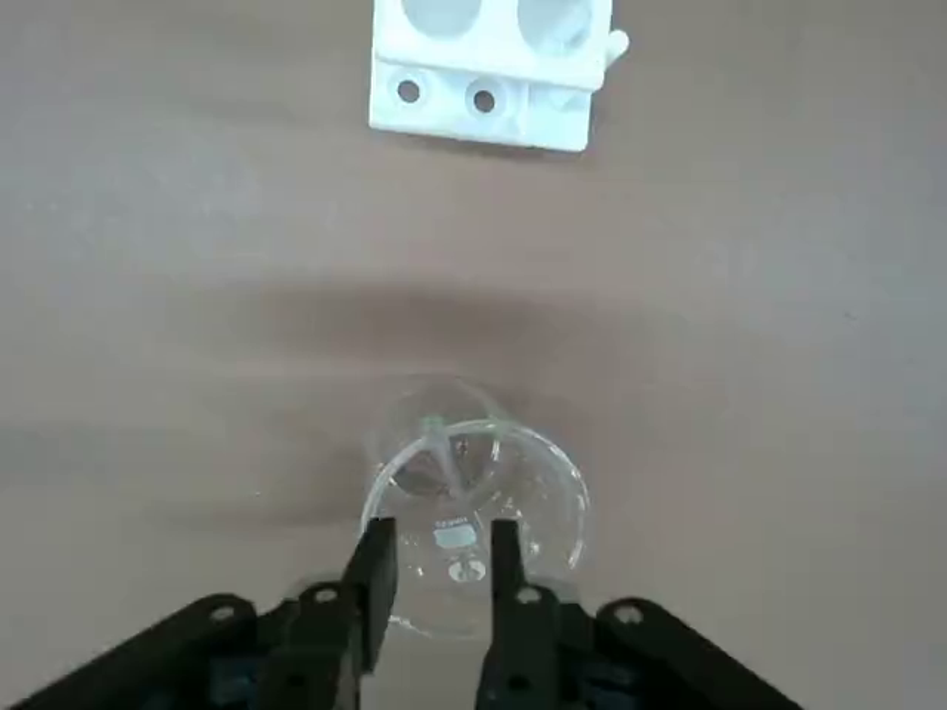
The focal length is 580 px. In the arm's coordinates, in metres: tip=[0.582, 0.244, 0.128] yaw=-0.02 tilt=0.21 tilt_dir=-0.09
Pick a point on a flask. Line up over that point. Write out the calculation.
Flask: at (475, 519)
Spot straight below the gripper: (414, 451)
Offset right in the image ≈ 0.031 m
Offset up in the image ≈ -0.043 m
Image right, in the arm's axes = (cos(yaw), sin(yaw)) = (cos(-0.02), sin(-0.02)) = (1.000, -0.020)
Image up, in the arm's axes = (-sin(yaw), cos(yaw)) = (0.020, 1.000)
Move = offset right × image right + offset up × image up = 0.031 × (1.000, -0.020) + (-0.043) × (0.020, 1.000) = (0.030, -0.044) m
Goal = tip + move = (0.582, 0.244) + (0.030, -0.044) = (0.612, 0.200) m
Distance to move = √(0.030² + (-0.044)²) = 0.053 m
Already lined up (within 0.02 m)? 0.053 ≥ 0.02, so no
